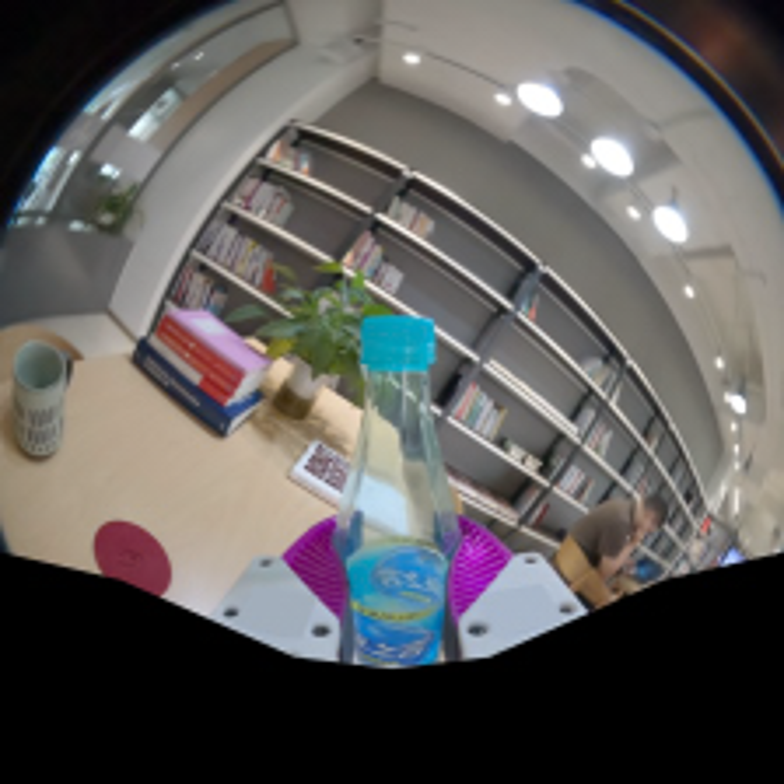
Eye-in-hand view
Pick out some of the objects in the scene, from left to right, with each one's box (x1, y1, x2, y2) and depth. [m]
1. blue book: [133, 340, 262, 438]; 0.434 m
2. red book: [154, 326, 238, 399]; 0.439 m
3. red book: [158, 315, 242, 385]; 0.417 m
4. pink book: [164, 308, 273, 378]; 0.464 m
5. bookshelf: [192, 122, 704, 578]; 2.086 m
6. green potted plant: [224, 262, 392, 420]; 0.565 m
7. white QR code card: [290, 441, 350, 508]; 0.540 m

